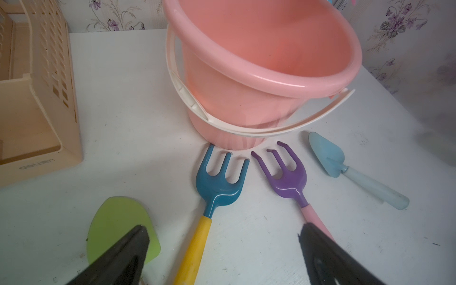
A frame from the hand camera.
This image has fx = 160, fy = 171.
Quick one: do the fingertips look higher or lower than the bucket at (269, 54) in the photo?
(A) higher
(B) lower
(B)

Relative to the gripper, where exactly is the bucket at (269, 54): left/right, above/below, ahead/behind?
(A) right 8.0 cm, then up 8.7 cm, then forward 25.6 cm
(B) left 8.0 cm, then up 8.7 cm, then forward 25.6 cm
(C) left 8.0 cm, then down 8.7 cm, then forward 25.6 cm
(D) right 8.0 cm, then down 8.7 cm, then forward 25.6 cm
(A)

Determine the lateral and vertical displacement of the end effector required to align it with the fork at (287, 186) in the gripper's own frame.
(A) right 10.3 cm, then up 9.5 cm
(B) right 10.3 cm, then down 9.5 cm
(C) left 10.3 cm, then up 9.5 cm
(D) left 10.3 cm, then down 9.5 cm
(B)

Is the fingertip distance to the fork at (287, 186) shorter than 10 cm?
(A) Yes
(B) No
(B)

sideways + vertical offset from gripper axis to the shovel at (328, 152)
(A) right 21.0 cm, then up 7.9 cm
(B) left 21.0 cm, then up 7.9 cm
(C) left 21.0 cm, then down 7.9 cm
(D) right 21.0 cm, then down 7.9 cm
(D)

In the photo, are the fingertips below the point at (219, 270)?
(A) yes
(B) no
(B)

